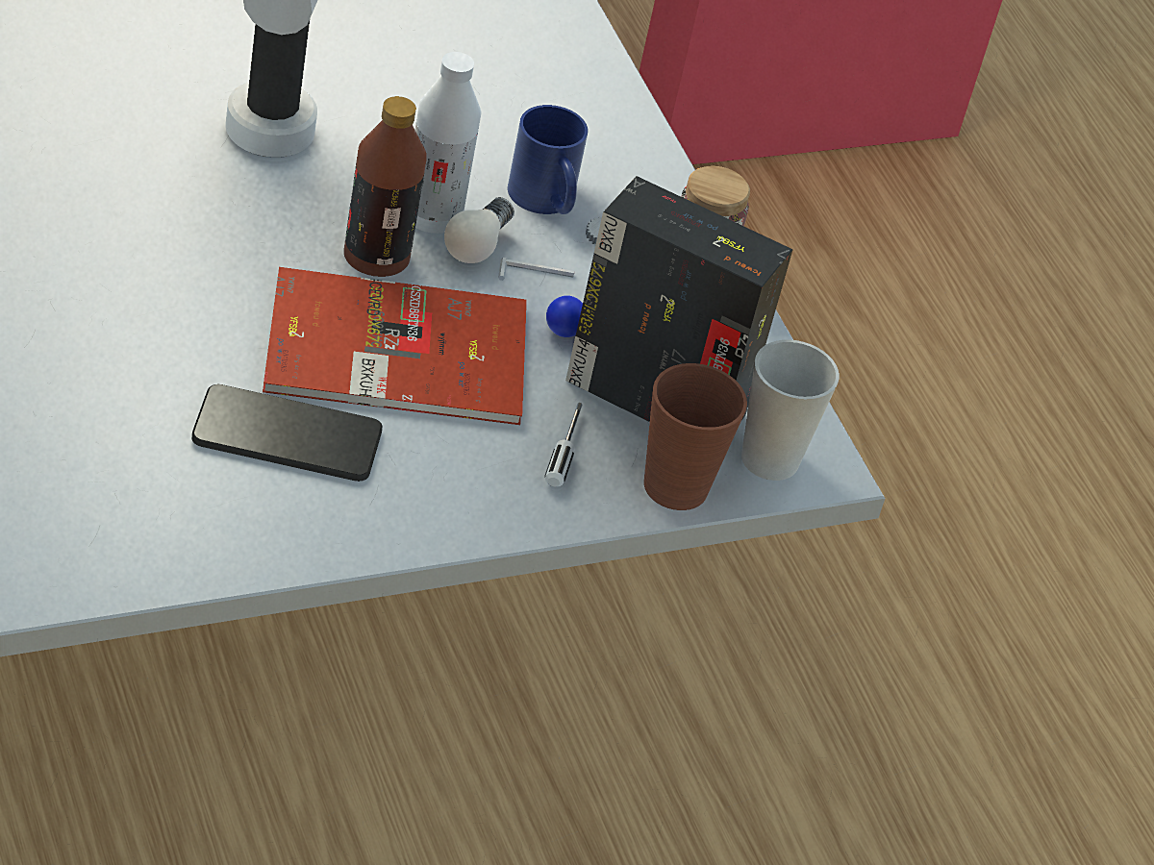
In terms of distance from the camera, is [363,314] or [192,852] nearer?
[363,314]

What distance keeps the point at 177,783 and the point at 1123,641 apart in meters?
1.187

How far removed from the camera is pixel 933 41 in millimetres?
4061

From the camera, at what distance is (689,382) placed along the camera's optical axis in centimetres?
250.3

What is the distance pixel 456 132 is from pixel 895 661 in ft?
3.569

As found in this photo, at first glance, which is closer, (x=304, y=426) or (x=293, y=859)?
(x=304, y=426)

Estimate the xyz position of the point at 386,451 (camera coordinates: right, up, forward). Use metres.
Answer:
(-0.168, -0.016, 2.515)

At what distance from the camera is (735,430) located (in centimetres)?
246.2

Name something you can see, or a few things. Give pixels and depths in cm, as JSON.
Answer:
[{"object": "phone", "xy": [288, 432], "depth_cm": 249.9}, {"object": "hex key", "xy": [531, 267], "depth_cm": 271.7}]

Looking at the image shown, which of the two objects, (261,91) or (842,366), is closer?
(261,91)

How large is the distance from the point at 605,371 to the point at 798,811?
0.857 m

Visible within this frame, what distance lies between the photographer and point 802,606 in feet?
11.438

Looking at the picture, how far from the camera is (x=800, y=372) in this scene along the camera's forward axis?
8.376 feet

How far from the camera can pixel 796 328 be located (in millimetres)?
3856

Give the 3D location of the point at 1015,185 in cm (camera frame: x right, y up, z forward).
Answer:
(63.6, 35.8, 416.3)

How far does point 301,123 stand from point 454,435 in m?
0.407

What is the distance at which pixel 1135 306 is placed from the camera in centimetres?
400.9

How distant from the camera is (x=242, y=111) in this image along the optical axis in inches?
108.84
